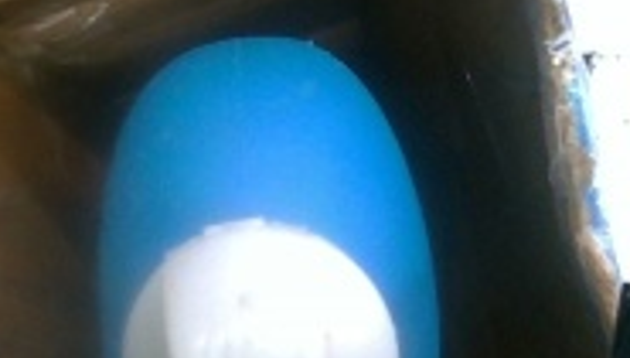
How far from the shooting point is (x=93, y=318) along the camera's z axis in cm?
16.6

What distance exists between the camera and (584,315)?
11.5 cm

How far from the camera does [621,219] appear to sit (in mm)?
283

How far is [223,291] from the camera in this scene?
82 millimetres

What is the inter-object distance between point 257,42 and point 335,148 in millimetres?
30

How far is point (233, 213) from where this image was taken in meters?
0.094

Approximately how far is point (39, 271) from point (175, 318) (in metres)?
0.076

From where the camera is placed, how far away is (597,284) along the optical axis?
0.113 metres

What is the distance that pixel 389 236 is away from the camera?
0.347ft

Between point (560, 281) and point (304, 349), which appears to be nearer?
point (304, 349)

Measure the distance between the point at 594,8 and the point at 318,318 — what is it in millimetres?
239

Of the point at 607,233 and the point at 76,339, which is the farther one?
the point at 76,339

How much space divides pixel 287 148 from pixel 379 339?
0.033m

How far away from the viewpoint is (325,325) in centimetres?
8.1

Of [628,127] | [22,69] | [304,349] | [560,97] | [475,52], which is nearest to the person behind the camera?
[304,349]

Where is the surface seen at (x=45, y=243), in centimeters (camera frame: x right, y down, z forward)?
(-5.8, 1.4, 15.4)

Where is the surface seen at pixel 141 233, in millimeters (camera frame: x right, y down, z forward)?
(-24, 7, 98)

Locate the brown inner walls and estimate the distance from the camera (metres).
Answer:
(498, 110), 0.135 metres
